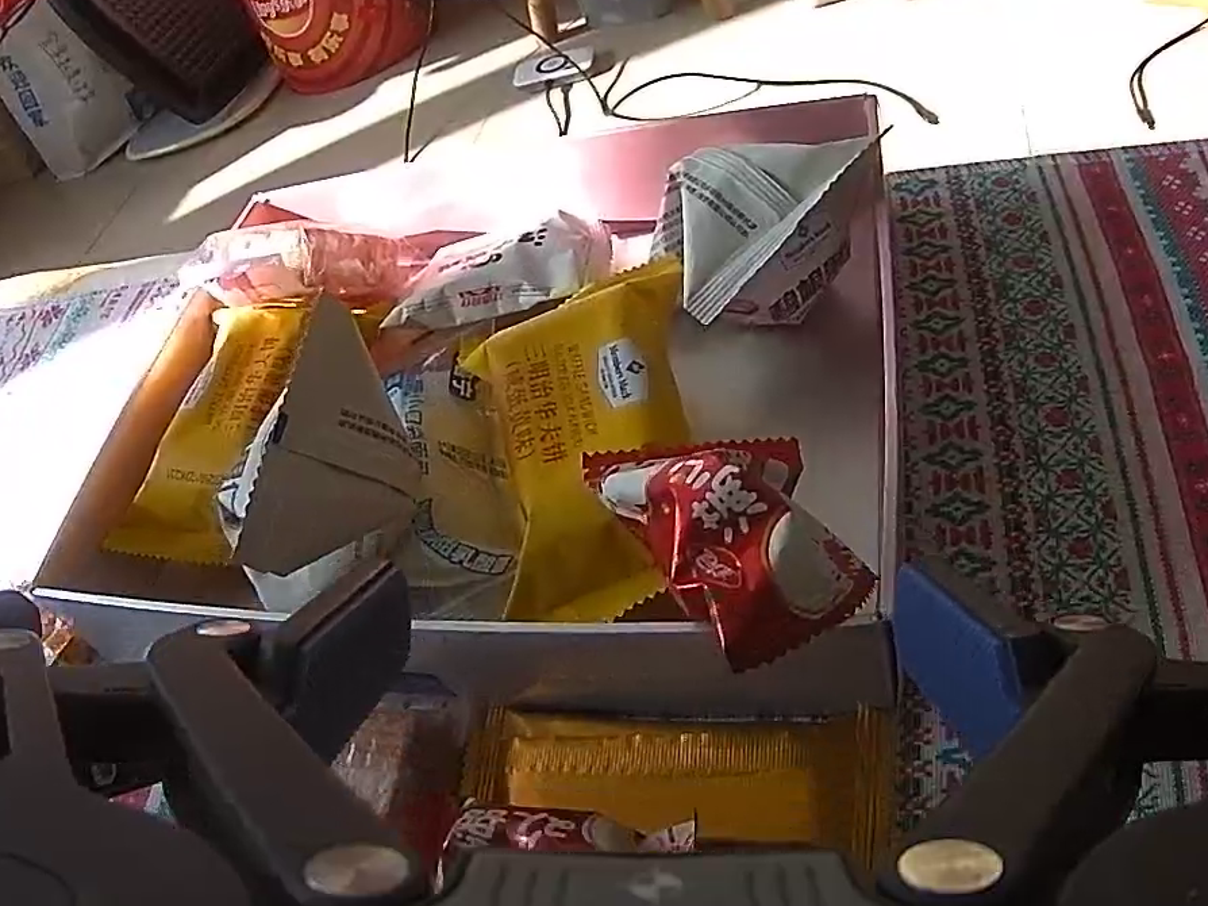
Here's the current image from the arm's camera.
Which is it for the red wrapper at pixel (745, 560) to reach the white snack bag at pixel (753, 219): farther from the camera, or closer to it? Answer: farther
Is the white snack bag at pixel (753, 219) less than 30 mm wide? Yes or no? Answer: no
So if the white snack bag at pixel (753, 219) were to go to where the gold foil packet at pixel (745, 780) is, what's that move in the camera's left/right, up/down and forward/back? (Unit: mm) Answer: left 8 mm, down 132 mm, back 79 mm
Should the gold foil packet go down or up in the frame in order to reach the red wrapper? Answer: up
